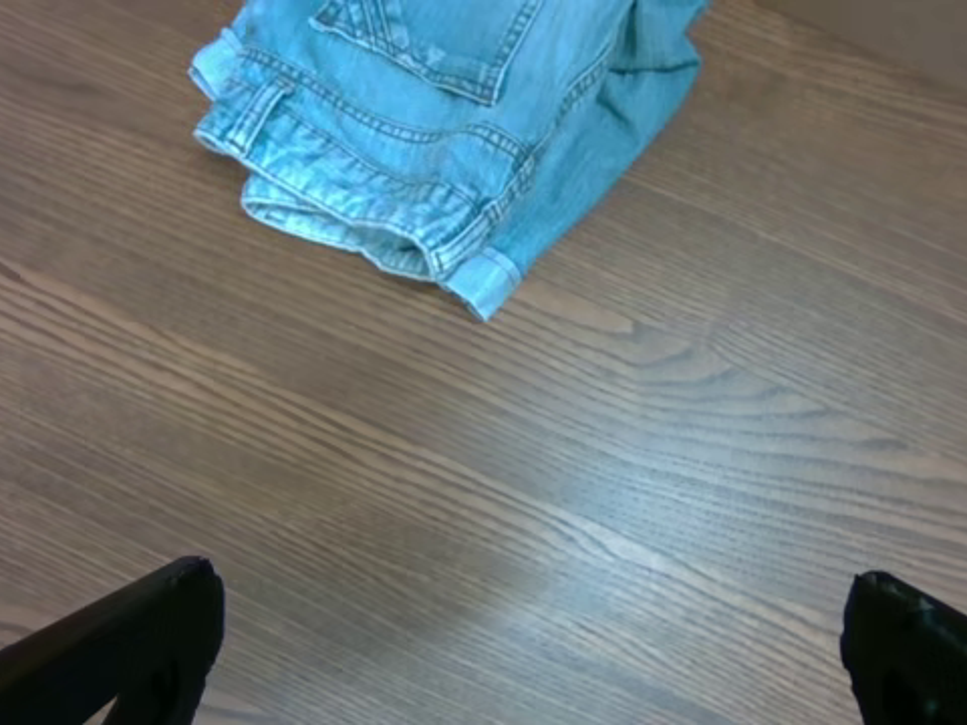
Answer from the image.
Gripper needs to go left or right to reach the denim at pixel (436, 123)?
left
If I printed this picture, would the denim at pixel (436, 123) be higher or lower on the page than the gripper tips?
higher
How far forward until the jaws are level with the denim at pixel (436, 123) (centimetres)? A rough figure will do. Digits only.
33
